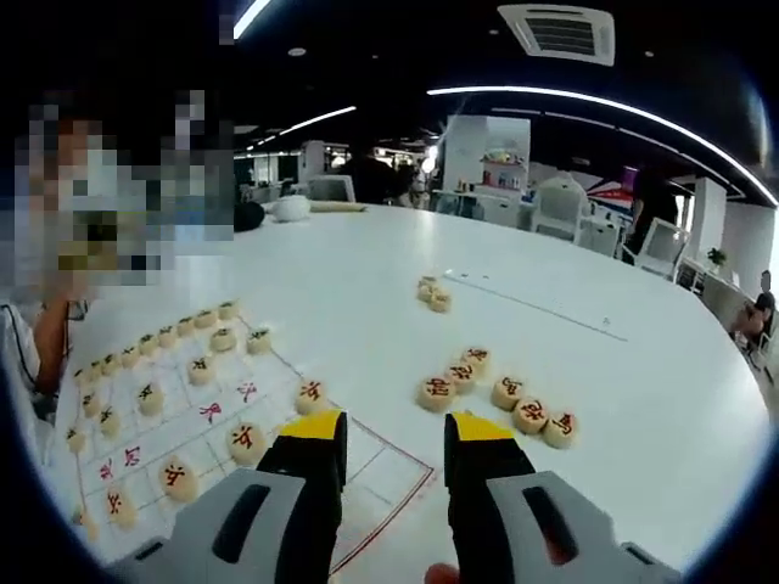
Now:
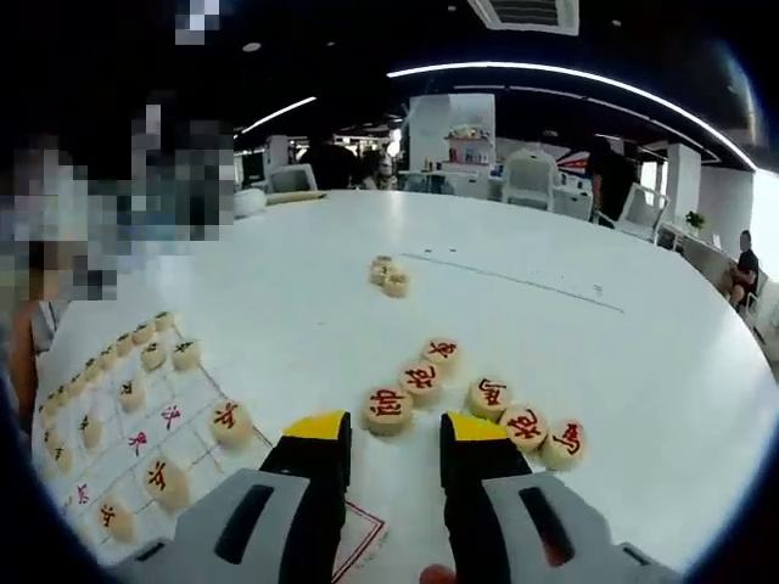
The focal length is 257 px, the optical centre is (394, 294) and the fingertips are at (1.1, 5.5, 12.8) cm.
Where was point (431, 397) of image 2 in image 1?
[468, 387]
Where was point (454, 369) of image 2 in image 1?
[485, 369]
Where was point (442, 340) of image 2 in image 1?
[478, 348]
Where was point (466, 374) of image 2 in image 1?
[493, 374]
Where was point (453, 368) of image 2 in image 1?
[485, 368]
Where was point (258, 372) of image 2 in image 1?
[330, 361]
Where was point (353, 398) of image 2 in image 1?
[410, 384]
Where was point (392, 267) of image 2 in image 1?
[437, 287]
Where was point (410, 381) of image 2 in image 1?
[454, 374]
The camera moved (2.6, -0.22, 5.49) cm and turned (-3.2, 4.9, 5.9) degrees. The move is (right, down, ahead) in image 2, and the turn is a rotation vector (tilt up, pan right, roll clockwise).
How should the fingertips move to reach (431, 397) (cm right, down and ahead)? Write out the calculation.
Match in image 1: (468, 387)
Lens distortion: small
Corrected for the turn = (468, 387) rotated by (3.2, -4.9, -5.9) degrees = (452, 363)
Parallax in y = 363 - 397 = -34 px
Pixels from centre = 363 - 294 = 69 px
Depth = (focal length * move down - pixels from centre * move ahead) / parallax = (257 * (-0.22) - 69 * 5.49) / (-34) = (-56.54 - 378.81) / (-34) = -435.35 / (-34) = 12.8 cm
Right of the camera ≈ 2.0 cm
Down from the camera ≈ 5.5 cm
From the fingertips = (right, down, depth) - fingertips = (2.0, 5.5, 12.8) - (1.1, 5.5, 12.8) = (0.9, 0.0, 0.0) cm
Between the fingers? yes
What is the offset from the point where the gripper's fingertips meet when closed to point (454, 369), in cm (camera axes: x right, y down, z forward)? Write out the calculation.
Match in image 1: (485, 369)
Lens distortion: too large to triangulate
Depth by eye ≈ 15.3 cm
Right of the camera ≈ 3.7 cm
Down from the camera ≈ 4.7 cm
From the fingertips = (right, down, depth) - fingertips = (3.7, 4.7, 15.3) - (1.1, 5.5, 12.8) = (2.6, -0.8, 2.5) cm
Between the fingers? no
